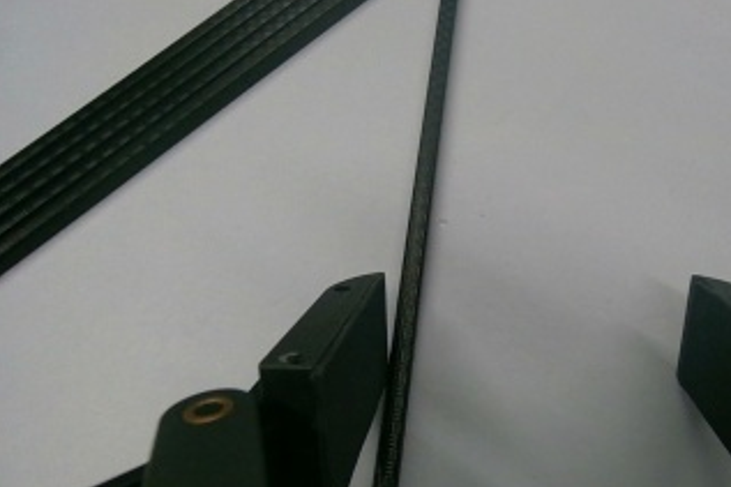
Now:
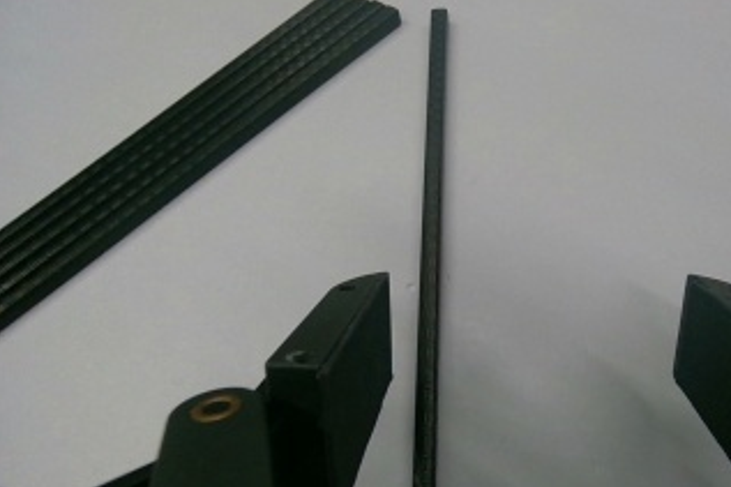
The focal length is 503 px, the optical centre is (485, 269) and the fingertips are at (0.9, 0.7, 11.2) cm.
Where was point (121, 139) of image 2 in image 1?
[95, 95]
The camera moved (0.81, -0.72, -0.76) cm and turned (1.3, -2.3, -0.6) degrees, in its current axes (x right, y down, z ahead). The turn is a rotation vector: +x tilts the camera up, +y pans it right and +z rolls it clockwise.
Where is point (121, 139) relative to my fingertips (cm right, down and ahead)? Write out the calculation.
In image 1: (95, 95)
Lens distortion: small
Corrected for the turn = (95, 95) rotated by (-1.3, 2.3, 0.6) degrees = (131, 109)
Parallax in y = 109 - 139 = -30 px
Pixels from centre = 109 - 269 = -160 px
Depth = (focal length × move down - pixels from centre × move ahead) / parallax = (503 × (-0.72) - (-160) × (-0.76)) / (-30) = (-362.16 - 121.6) / (-30) = -483.76 / (-30) = 16.1 cm
Right of the camera ≈ -11.8 cm
Down from the camera ≈ -4.2 cm
Offset = (right, down, depth) - fingertips = (-11.8, -4.2, 16.1) - (0.9, 0.7, 11.2) = (-12.7, -4.9, 4.9) cm
Is that point where the fingertips would close? no
